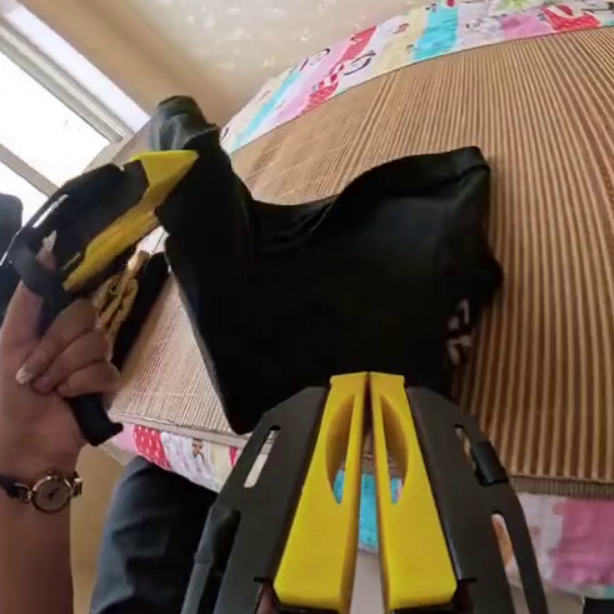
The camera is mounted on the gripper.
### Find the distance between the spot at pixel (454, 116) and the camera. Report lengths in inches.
20.8 in.

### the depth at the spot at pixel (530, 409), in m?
0.217 m.

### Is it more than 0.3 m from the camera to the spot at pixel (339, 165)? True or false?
True.

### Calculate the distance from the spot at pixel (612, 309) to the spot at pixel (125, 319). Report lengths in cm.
89.8 cm.

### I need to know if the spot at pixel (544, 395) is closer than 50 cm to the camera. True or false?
True.

